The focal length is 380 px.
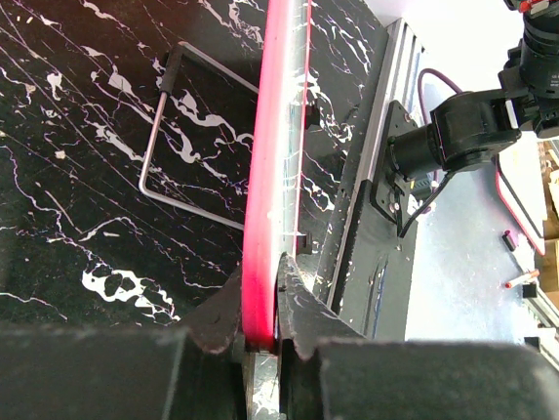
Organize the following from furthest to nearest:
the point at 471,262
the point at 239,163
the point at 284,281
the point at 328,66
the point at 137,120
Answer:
the point at 471,262, the point at 328,66, the point at 239,163, the point at 137,120, the point at 284,281

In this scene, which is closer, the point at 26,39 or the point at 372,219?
the point at 26,39

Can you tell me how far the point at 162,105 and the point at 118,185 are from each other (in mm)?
78

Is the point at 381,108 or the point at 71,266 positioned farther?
the point at 381,108

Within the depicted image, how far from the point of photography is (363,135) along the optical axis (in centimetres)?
52.6

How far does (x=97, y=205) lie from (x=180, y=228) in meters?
0.067

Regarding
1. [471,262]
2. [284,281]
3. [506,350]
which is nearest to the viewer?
[506,350]

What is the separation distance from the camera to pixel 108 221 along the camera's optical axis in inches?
10.64

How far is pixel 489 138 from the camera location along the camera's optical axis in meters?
0.431

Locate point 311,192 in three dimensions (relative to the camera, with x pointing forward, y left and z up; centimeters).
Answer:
(42.3, -3.5, 1.9)

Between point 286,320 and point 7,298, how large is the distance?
215mm

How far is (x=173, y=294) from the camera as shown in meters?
0.289

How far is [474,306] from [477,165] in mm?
280

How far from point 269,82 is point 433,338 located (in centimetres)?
51.8

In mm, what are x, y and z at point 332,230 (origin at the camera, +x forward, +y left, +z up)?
(441, -61, -23)

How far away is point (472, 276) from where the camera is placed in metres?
0.640

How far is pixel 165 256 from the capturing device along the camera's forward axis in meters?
0.292

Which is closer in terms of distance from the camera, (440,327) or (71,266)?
(71,266)

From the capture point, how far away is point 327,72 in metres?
0.499

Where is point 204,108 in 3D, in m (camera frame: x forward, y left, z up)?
(0.352, 0.070, 0.093)

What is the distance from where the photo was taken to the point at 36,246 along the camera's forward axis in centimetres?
23.6

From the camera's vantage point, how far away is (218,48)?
381 millimetres

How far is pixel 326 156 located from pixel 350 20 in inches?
10.00
